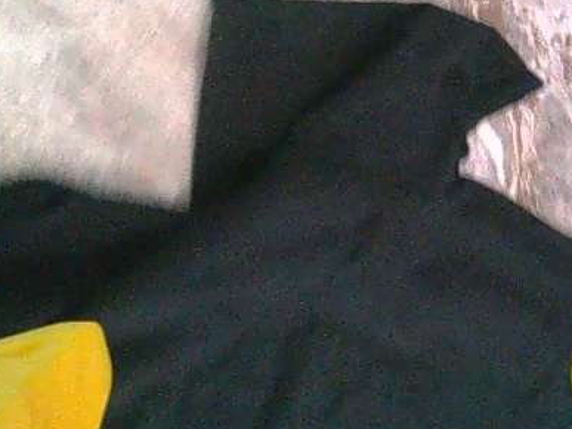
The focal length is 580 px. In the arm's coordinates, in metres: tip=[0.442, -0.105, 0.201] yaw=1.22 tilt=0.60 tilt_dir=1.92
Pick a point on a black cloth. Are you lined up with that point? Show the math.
Black cloth: at (340, 222)
Where the gripper would land if lowered vertically: (148, 190)
Gap right in the image ≈ 0.088 m
Gap up in the image ≈ -0.022 m
Image right, in the arm's axes = (cos(yaw), sin(yaw)) = (cos(1.22), sin(1.22)) = (0.344, 0.939)
Image up, in the arm's axes = (-sin(yaw), cos(yaw)) = (-0.939, 0.344)
Move = gap right * image right + gap up * image up = 0.088 * (0.344, 0.939) + (-0.022) * (-0.939, 0.344) = (0.051, 0.075) m
New position = tip + move = (0.442, -0.105) + (0.051, 0.075) = (0.493, -0.030) m
Distance to move = sqrt(0.051^2 + 0.075^2) = 0.091 m
Lined up (within 0.02 m)? 0.091 >= 0.02, so no
